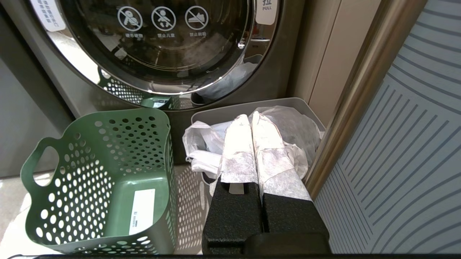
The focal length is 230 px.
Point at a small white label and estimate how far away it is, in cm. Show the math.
Pixel: (141, 210)
Opposite edges: (131, 210), (153, 213)
Apparent size = sqrt((153 - 131)^2 + (213 - 210)^2) = 22 px
Real size ≈ 7.6 cm
Depth = focal length * real size / apparent size = 230 * 7.6 / 22 = 79.5 cm
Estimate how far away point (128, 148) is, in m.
0.766
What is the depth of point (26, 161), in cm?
47.4
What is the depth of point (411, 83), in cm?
24.4
